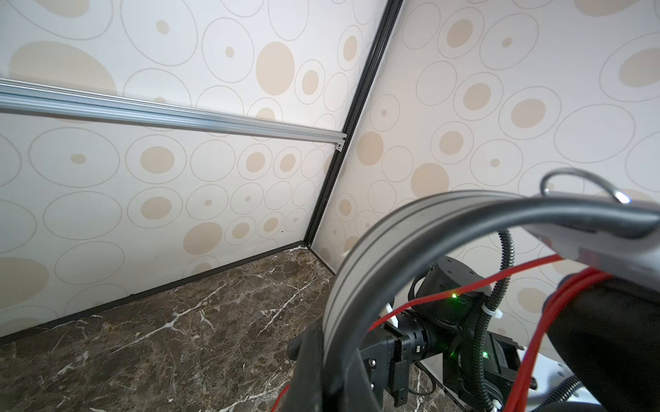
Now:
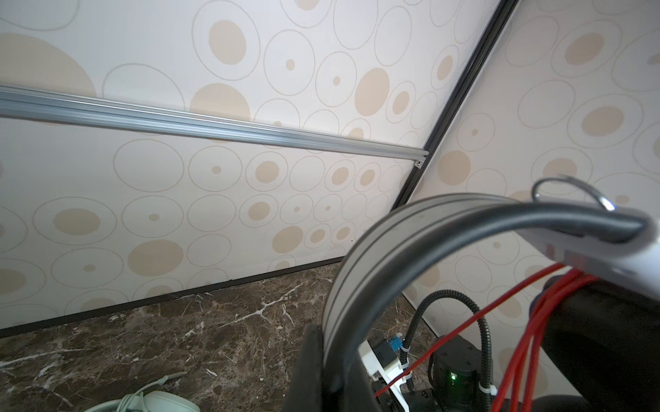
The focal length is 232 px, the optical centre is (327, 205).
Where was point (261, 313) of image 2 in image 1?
[172, 325]
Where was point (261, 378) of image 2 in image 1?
[170, 399]
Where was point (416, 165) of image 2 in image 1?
[337, 148]
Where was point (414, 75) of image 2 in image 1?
[320, 54]
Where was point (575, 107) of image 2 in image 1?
[457, 85]
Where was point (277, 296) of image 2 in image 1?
[194, 302]
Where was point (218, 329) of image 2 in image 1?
[110, 355]
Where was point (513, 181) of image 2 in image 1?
[418, 157]
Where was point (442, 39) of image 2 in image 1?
[342, 18]
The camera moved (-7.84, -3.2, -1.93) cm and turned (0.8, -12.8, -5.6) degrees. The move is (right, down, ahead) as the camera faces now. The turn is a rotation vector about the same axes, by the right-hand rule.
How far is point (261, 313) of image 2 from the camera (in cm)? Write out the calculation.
In image 1: (172, 325)
Lens distortion: small, but non-square pixels can throw off triangulation
Depth by eye ≈ 61.3 cm
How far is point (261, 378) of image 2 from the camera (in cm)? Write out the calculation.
In image 1: (170, 399)
Lens distortion: small, but non-square pixels can throw off triangulation
Depth by eye ≈ 49.9 cm
